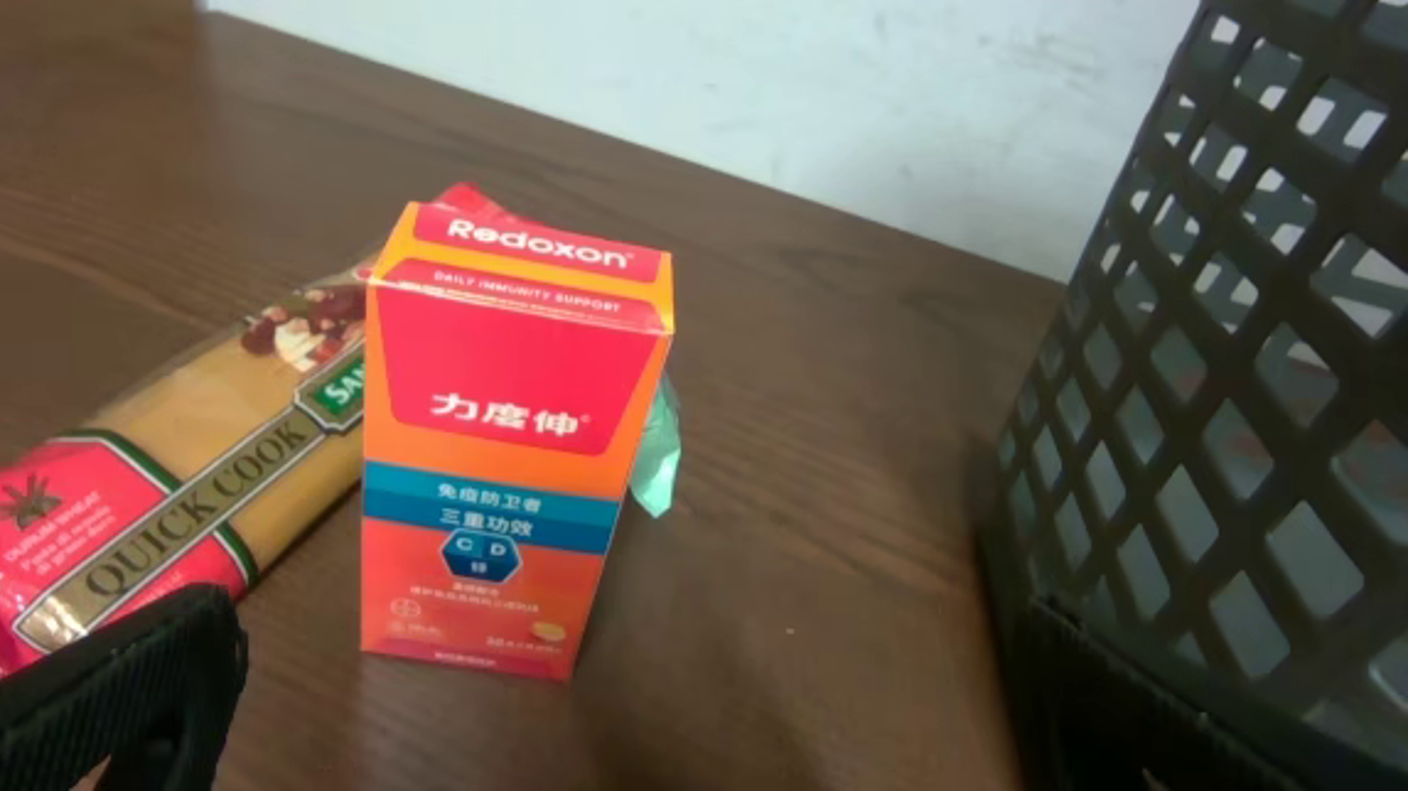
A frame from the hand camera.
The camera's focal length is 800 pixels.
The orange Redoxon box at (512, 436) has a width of 2.6 inches.
